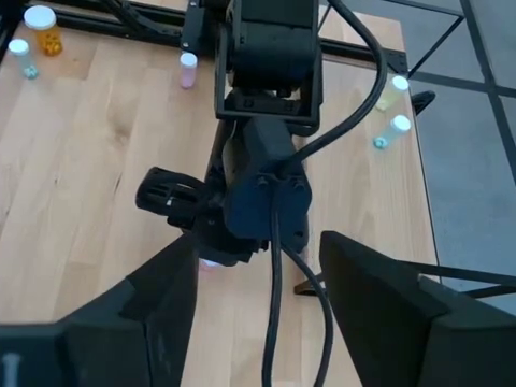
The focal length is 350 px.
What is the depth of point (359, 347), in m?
0.08
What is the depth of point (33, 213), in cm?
48.6
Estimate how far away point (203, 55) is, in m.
0.64
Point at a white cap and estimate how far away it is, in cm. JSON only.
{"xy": [40, 16], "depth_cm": 54.3}
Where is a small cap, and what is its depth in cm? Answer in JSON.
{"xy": [18, 47], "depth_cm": 52.0}
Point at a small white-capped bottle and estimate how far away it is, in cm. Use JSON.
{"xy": [399, 127], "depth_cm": 51.5}
